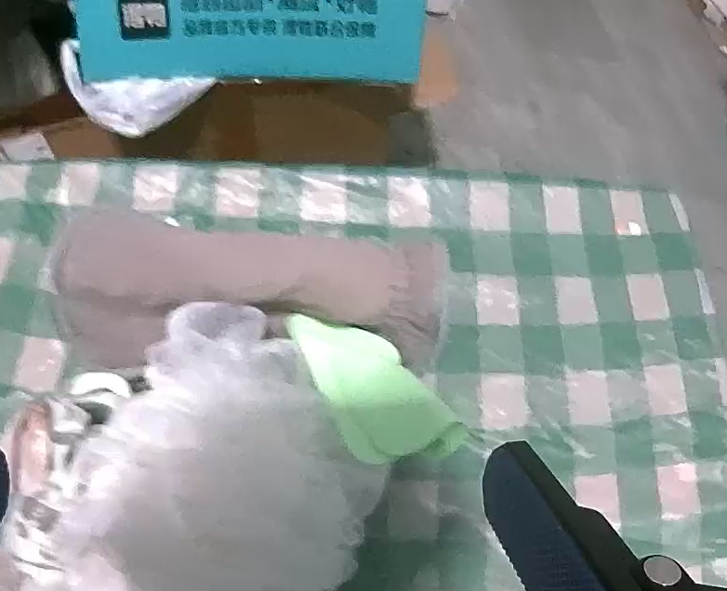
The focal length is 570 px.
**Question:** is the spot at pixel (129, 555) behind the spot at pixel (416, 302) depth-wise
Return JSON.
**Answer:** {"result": false}

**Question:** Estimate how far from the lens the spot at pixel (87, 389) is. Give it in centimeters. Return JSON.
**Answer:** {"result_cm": 28.3}

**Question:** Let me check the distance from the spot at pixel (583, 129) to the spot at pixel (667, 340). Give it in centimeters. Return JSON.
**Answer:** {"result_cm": 77.2}

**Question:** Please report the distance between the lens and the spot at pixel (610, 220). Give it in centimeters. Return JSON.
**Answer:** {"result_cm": 41.7}

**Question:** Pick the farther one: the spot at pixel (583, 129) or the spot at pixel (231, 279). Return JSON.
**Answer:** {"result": "spot at pixel (583, 129)"}

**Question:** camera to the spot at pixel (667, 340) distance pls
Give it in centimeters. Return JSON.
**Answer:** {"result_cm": 37.4}

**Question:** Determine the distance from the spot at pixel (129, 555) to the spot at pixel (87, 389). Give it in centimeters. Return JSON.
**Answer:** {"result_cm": 12.3}

